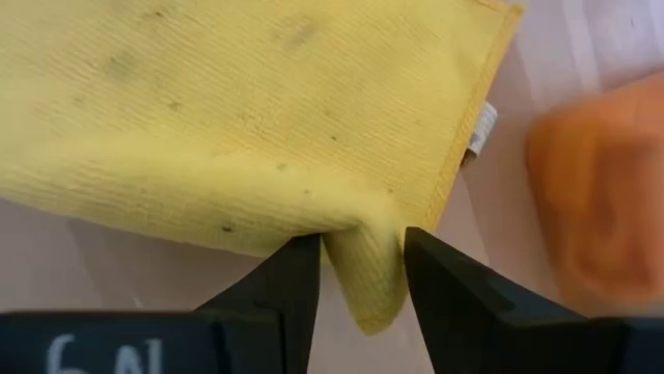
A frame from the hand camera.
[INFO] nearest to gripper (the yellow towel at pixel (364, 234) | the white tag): yellow towel
